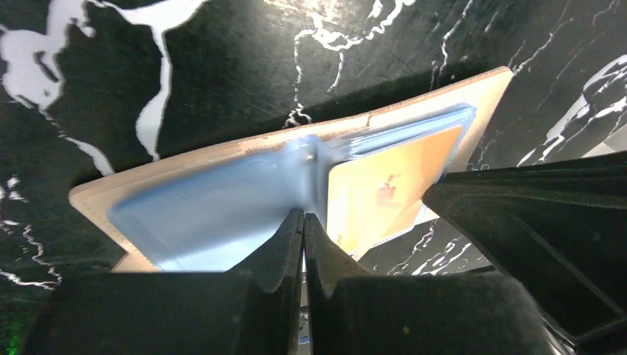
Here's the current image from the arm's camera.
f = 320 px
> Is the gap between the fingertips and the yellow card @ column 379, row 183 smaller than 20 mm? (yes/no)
no
